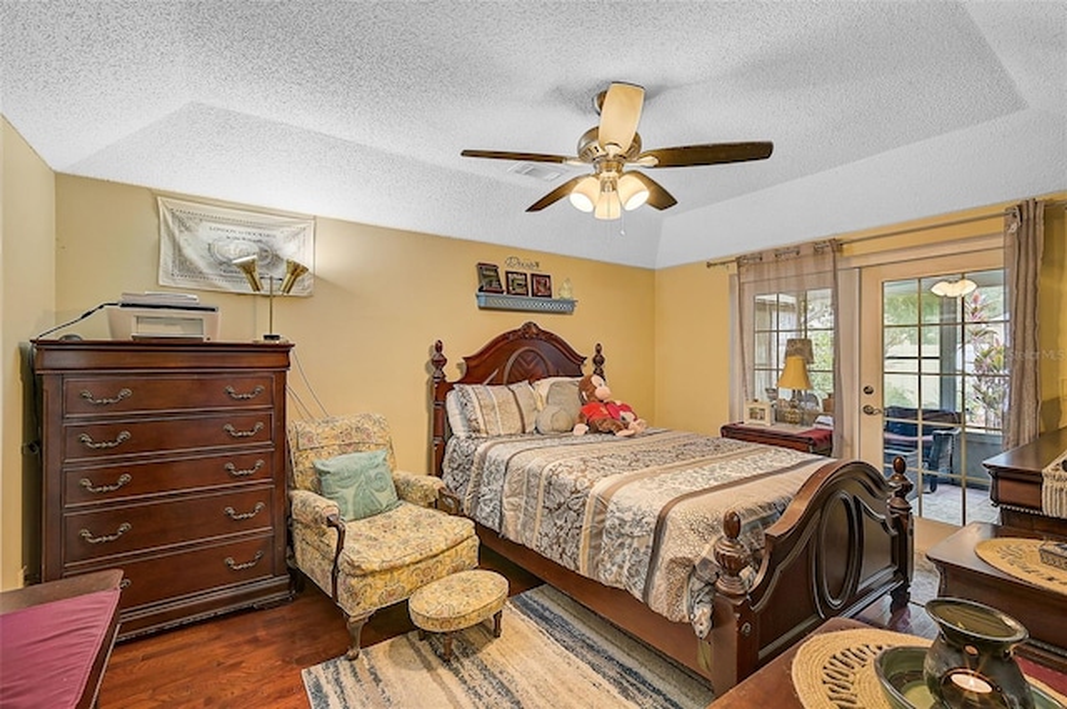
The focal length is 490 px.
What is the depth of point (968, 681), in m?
0.619
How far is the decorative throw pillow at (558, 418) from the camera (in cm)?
363.7
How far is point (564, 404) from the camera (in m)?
3.812
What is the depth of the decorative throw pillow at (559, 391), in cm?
395.3
